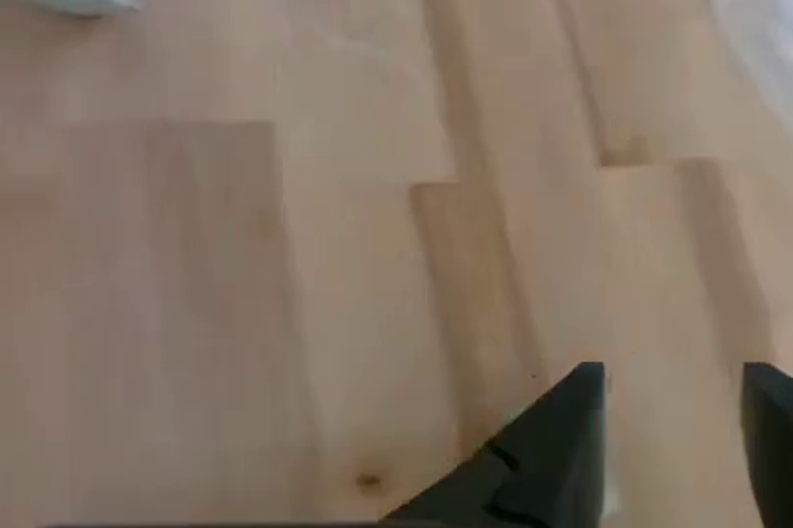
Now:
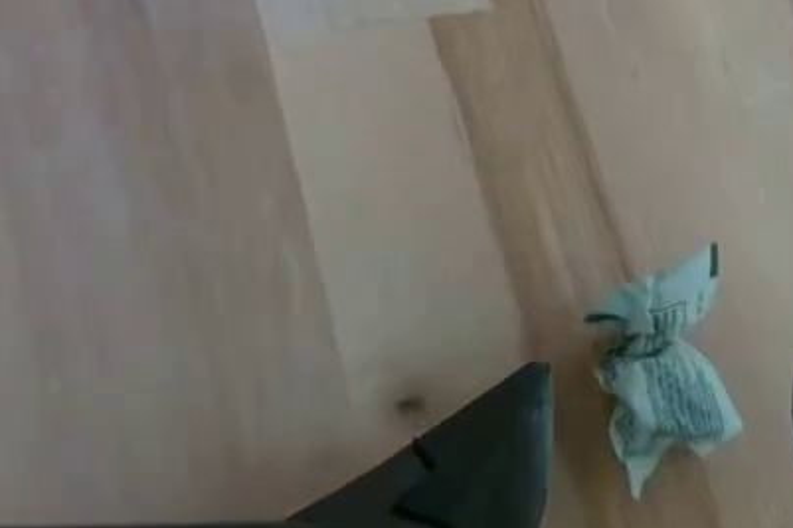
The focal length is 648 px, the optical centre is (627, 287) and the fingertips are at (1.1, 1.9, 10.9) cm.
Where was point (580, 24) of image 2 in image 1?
[521, 195]
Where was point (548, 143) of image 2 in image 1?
[490, 284]
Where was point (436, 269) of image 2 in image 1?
[396, 374]
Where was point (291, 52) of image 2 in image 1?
[302, 203]
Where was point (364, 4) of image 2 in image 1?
[362, 171]
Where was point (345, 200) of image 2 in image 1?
[332, 315]
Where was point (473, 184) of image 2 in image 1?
[430, 311]
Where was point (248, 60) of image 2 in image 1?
[268, 207]
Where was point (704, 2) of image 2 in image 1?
[615, 183]
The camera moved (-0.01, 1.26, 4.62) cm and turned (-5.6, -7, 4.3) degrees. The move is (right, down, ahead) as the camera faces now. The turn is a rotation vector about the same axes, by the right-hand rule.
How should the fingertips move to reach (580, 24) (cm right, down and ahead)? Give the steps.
Match in image 1: (521, 195)
Lens distortion: small
Without the rotation = (521, 195) rotated by (5.6, 7, -4.3) degrees = (591, 136)
Shift in y = 136 - 24 = 112 px
Pixels from centre = 136 - 287 = -151 px
Depth = (focal length · move down - pixels from centre · move ahead) / shift = (648 · 1.26 - (-151) · 4.62) / 112 = (816.48 - (-697.62)) / 112 = 1514.1 / 112 = 13.5 cm
Right of the camera = (x - centre x) · depth / focal length = (580 - 627) · 13.5 / 648 = -1.0 cm
Down from the camera = (y - centre y) · depth / focal length = (24 - 287) · 13.5 / 648 = -5.5 cm
From the fingertips = (right, down, depth) - fingertips = (-1.0, -5.5, 13.5) - (1.1, 1.9, 10.9) = (-2.1, -7.4, 2.6) cm
Between the fingers? no
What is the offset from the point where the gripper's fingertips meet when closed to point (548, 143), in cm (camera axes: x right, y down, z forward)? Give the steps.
Match in image 1: (490, 284)
Lens distortion: small
Without the rotation = (490, 284) rotated by (5.6, 7, -4.3) degrees = (568, 228)
Shift in y = 228 - 143 = 85 px
Pixels from centre = 228 - 287 = -59 px
Depth = (focal length · move down - pixels from centre · move ahead) / shift = (648 · 1.26 - (-59) · 4.62) / 85 = (816.48 - (-272.58)) / 85 = 1089.06 / 85 = 12.8 cm
Right of the camera = (x - centre x) · depth / focal length = (548 - 627) · 12.8 / 648 = -1.6 cm
Down from the camera = (y - centre y) · depth / focal length = (143 - 287) · 12.8 / 648 = -2.8 cm
From the fingertips = (right, down, depth) - fingertips = (-1.6, -2.8, 12.8) - (1.1, 1.9, 10.9) = (-2.7, -4.7, 1.9) cm
Between the fingers? no
